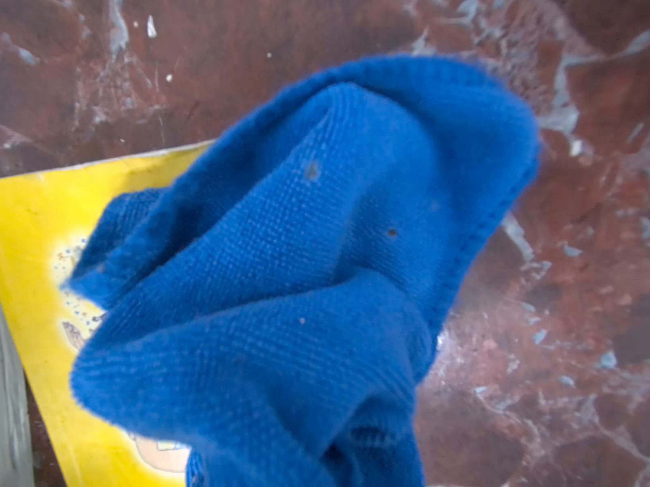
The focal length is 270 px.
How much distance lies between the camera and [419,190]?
77 millimetres

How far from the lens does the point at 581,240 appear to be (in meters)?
0.10

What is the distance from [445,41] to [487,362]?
0.333ft

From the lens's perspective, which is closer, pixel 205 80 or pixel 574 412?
pixel 205 80

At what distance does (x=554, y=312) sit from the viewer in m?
0.10

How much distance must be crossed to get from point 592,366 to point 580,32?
100mm

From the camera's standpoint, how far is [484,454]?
11.6cm

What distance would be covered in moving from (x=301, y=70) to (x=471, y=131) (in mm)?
52

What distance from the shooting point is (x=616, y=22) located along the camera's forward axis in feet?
0.28

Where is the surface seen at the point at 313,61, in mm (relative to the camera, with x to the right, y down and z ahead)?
(-4, -54, 86)

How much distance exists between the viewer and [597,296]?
0.333 feet

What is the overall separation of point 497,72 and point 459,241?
4.8cm

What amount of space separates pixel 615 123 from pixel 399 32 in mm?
67

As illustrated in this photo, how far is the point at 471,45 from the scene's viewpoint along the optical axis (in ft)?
0.28

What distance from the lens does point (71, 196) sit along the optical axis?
0.274 ft

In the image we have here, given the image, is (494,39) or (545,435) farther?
(545,435)

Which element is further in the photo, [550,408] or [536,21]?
[550,408]

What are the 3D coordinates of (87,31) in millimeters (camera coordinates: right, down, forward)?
(-81, -67, 84)

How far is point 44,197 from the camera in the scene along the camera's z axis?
0.275 ft

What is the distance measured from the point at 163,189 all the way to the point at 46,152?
0.07 meters

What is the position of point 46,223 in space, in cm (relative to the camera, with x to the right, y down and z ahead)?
(-9.9, -0.7, 8.6)
